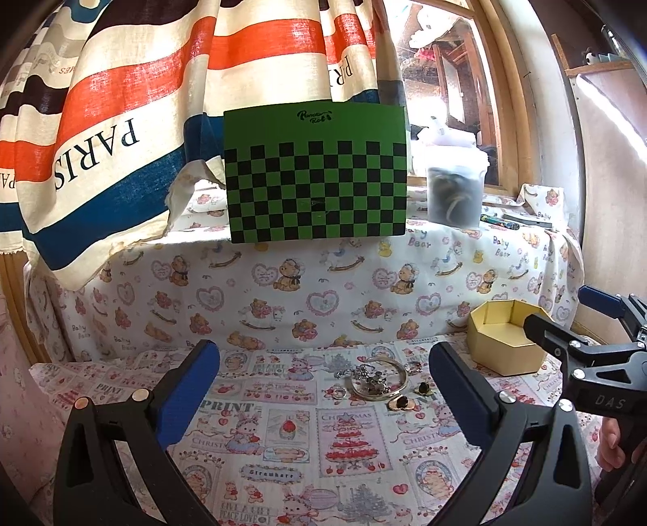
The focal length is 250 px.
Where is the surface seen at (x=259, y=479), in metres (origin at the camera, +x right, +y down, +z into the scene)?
(-0.044, 0.147, 0.125)

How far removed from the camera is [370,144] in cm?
20.1

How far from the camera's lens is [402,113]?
7.52 inches

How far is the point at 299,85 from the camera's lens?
0.265 m

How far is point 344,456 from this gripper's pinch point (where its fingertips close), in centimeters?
10.8

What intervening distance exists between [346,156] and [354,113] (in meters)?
0.043

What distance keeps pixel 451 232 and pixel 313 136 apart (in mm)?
186

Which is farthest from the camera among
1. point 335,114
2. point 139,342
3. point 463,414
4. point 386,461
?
point 139,342

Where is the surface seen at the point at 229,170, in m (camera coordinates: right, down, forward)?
(-0.084, -0.091, 0.201)

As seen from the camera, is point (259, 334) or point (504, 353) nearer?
point (504, 353)

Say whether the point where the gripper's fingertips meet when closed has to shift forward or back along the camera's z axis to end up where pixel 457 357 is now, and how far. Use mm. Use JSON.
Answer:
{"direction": "back", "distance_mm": 45}

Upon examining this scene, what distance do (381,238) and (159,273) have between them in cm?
25.9

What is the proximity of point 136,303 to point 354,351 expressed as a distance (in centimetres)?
28.7

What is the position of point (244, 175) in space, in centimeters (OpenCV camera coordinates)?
(-6.9, -8.5, 20.4)

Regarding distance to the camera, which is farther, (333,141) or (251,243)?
(251,243)

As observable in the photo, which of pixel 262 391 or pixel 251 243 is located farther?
pixel 251 243

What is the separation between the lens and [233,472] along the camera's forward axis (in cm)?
12.8

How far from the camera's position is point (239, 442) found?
15.5cm

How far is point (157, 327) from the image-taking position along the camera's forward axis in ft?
0.894

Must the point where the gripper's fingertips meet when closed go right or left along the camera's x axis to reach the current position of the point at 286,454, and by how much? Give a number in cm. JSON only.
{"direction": "left", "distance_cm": 2.6}

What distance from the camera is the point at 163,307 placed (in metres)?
0.264

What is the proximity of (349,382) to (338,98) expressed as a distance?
15.07 inches

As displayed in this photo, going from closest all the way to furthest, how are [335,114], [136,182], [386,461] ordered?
[386,461], [335,114], [136,182]

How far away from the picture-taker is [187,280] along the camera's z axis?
256 mm

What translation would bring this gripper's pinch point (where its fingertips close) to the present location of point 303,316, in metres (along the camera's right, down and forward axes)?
(-0.020, 0.017, 0.149)

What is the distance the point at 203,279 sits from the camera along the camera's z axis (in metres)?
0.257

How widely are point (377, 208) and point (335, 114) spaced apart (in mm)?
96
